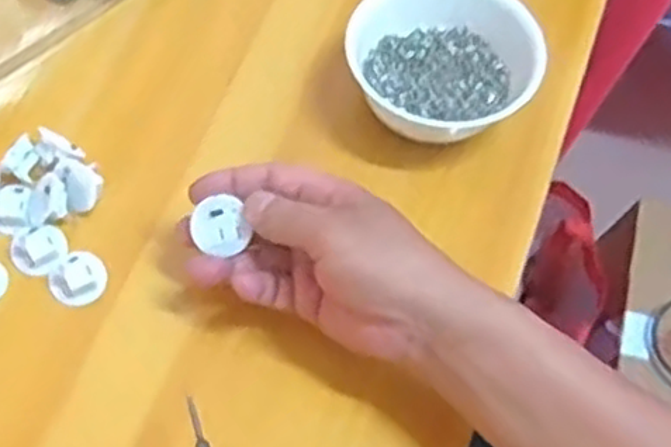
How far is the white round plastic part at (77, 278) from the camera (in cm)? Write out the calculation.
Endpoints: (47, 278), (107, 278)
Physical size: about 3.5 cm
Size in pixels = 107 - 47 = 60 px
Focal length: about 860 px
Distance from the camera = focal length * physical size / size in pixels = 860 * 3.5 / 60 = 50.2 cm
